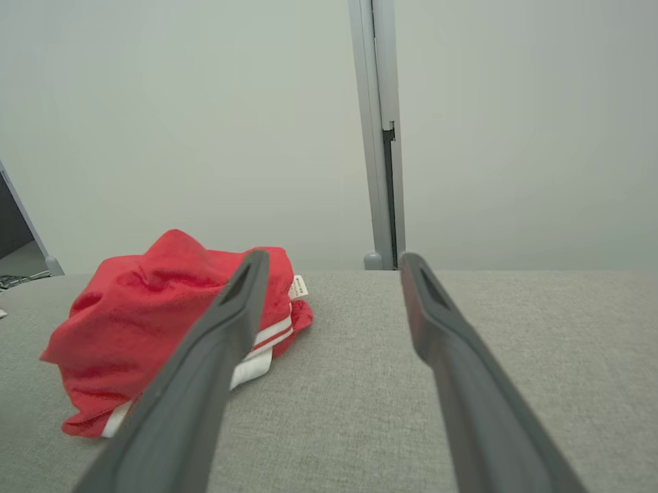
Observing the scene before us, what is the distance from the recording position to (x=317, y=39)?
0.55 metres

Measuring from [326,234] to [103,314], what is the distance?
53.3 cm

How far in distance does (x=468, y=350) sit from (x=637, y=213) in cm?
67.3

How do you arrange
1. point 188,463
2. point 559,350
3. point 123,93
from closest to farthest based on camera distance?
point 188,463, point 559,350, point 123,93

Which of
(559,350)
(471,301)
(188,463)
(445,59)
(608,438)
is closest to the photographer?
(188,463)

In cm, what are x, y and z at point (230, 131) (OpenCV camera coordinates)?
(-19.4, -22.7, 66.1)

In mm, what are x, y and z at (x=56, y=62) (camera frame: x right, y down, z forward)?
(-577, -390, 695)

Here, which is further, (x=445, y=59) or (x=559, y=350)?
(x=445, y=59)

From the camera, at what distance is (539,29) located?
0.46 meters

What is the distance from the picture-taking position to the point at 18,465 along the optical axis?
22.3 cm

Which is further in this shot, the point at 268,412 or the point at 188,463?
the point at 268,412

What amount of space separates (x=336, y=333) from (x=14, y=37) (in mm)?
953

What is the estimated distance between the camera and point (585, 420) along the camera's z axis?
0.19m

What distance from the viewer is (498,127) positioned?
1.750 feet

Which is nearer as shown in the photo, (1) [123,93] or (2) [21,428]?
(2) [21,428]

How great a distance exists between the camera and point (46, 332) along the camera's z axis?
378 millimetres

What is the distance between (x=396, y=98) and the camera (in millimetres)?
556

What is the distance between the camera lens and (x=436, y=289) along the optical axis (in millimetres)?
90

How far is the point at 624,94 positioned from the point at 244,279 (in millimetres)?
636

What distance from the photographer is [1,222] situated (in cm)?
176.2

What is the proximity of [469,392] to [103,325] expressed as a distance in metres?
0.21

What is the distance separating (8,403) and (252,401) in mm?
222

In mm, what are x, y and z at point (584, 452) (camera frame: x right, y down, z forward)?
(142, 115, 177)
